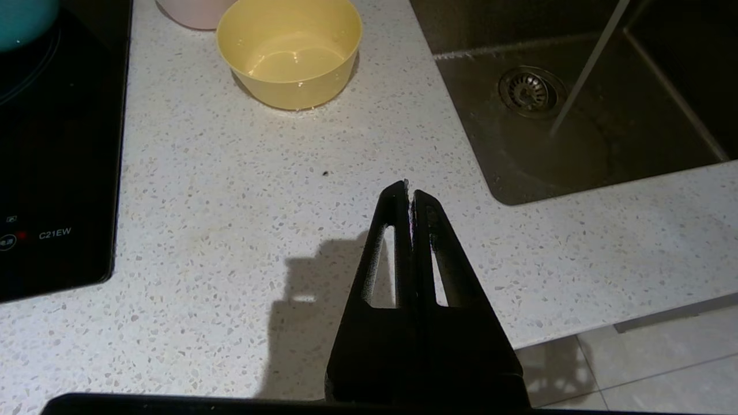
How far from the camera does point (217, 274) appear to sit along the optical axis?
26.4 centimetres

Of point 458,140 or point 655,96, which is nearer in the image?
point 458,140

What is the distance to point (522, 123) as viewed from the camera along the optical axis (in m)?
0.587

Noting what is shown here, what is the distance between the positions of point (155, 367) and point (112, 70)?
260mm

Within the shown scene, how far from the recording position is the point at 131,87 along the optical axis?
32.6 centimetres

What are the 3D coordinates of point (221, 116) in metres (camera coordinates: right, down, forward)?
(-0.127, -0.082, 0.318)

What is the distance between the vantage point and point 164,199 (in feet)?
0.937

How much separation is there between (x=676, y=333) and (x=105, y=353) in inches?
50.28

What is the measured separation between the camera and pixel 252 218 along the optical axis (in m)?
0.282

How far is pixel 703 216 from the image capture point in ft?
0.974

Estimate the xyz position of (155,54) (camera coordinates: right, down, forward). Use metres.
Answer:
(-0.198, -0.146, 0.343)

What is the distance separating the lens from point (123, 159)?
29.8cm

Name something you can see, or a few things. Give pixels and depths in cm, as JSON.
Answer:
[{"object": "yellow bowl", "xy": [287, 52], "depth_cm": 34.8}]

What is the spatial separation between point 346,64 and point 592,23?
59.2 centimetres

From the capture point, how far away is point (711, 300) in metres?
0.270

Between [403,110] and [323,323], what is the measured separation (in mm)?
191

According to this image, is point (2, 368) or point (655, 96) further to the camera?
point (655, 96)

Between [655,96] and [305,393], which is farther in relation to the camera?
[655,96]
